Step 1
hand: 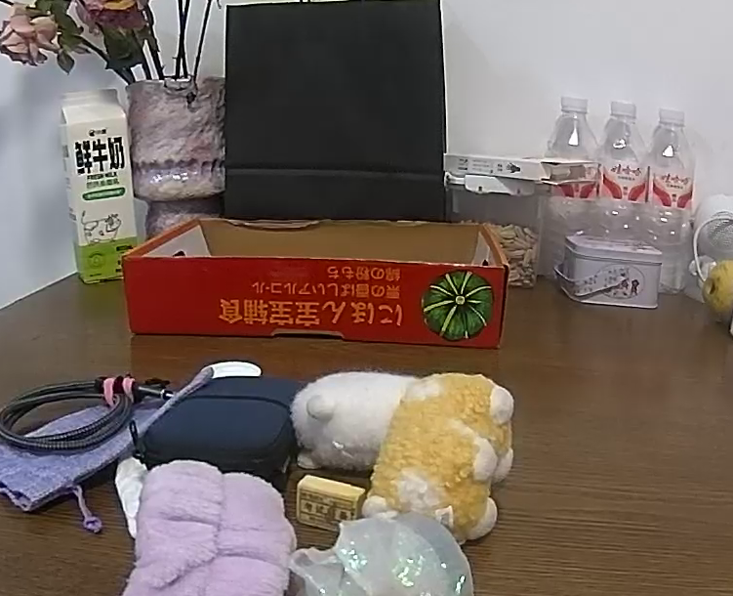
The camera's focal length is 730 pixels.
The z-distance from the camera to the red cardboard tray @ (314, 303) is 60.2 centimetres.
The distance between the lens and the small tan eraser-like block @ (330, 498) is 32.3 centimetres.
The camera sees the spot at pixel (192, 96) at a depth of 81.0 centimetres.
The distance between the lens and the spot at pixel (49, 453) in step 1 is 38.3 centimetres.
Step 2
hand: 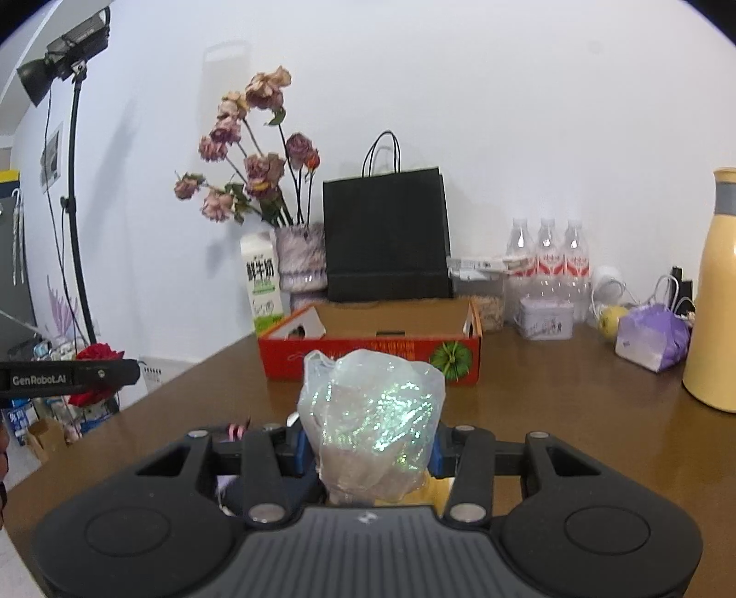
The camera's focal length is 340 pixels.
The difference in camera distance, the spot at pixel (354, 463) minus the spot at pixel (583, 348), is -41.8 centimetres.
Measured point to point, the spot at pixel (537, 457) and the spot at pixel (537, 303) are 58.9 centimetres apart.
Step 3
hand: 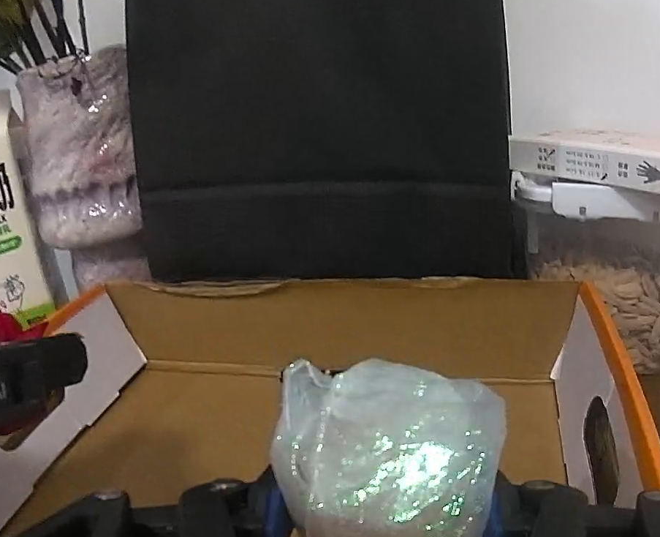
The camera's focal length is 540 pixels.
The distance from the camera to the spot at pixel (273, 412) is 32.3 centimetres.
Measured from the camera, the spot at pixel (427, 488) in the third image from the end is 30.4 centimetres away.
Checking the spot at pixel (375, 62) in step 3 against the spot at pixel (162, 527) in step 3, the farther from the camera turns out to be the spot at pixel (375, 62) in step 3.
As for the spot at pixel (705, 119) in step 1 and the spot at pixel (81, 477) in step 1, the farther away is the spot at pixel (705, 119) in step 1.
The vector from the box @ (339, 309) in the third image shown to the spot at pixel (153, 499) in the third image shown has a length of 15.5 centimetres.
